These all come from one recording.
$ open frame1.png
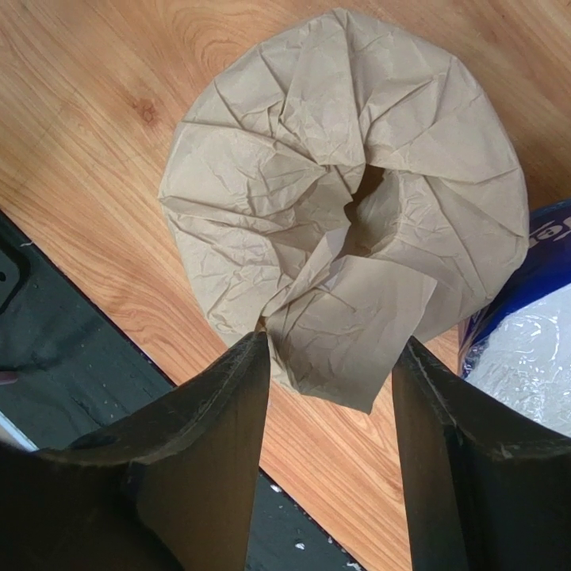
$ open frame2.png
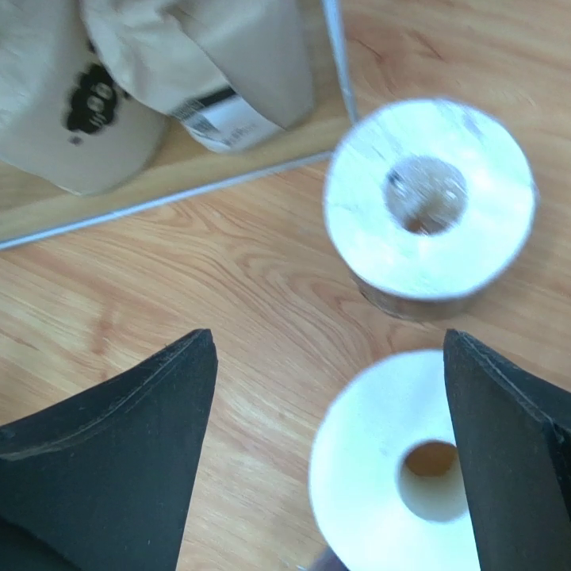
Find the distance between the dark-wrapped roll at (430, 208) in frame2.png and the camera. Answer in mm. 238mm.
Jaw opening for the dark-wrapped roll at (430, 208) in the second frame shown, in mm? 101mm.
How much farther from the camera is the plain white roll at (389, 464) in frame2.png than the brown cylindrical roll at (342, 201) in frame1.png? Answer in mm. 64mm.
